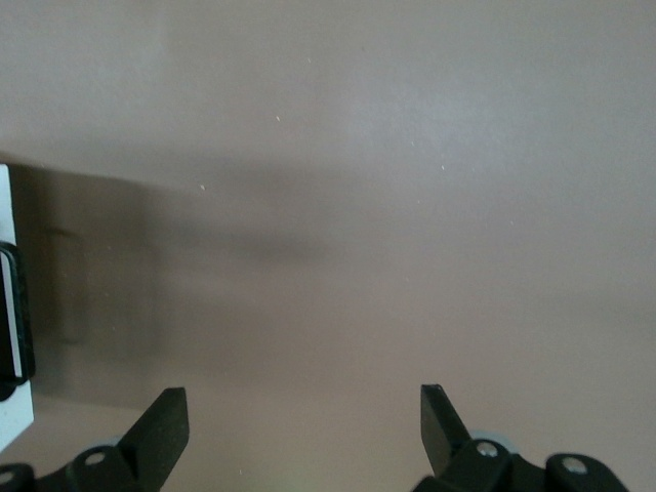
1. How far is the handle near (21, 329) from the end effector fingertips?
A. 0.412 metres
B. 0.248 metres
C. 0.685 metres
A.
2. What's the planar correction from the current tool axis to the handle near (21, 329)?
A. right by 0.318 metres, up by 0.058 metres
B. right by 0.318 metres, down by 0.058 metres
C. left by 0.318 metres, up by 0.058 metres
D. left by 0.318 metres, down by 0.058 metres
D.
